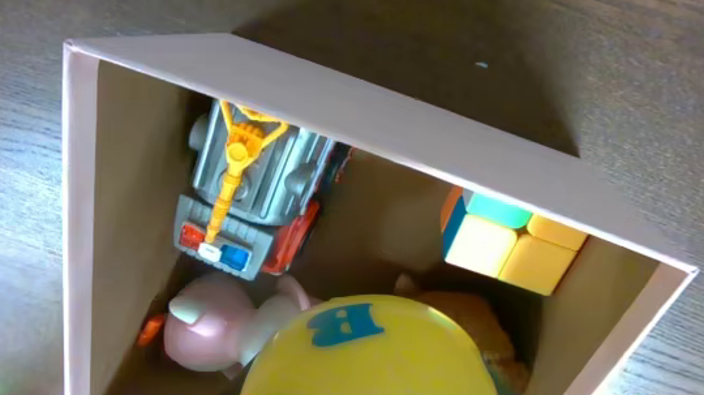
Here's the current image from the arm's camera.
> From the camera's view, does putting your hand on the right side of the pink toy at (218, 331) and pushing move the pink toy at (218, 331) toward the yellow-green block at (539, 261)?
No
> Which vertical edge of the frame is the closest one to the yellow-green block at (539, 261), right or left?
Right
> With the camera turning leftward, would whatever is at the centre of the current view leave the shot earlier or later than the brown plush at (464, 307)?
Later
> In a horizontally flipped copy of this photo, which side of the brown plush at (464, 307) would the pink toy at (218, 331) be on: left or right?
Right
> Rejecting the object shown lower in the frame, which of the pink toy at (218, 331) or the yellow-green block at (539, 261) would be chosen?
The yellow-green block
